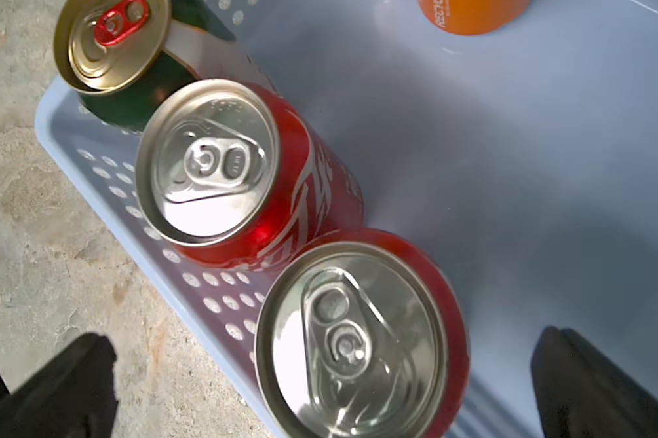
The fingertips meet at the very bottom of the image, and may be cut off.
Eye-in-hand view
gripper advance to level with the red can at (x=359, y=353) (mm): 27
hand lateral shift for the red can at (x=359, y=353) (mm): 11 to the right
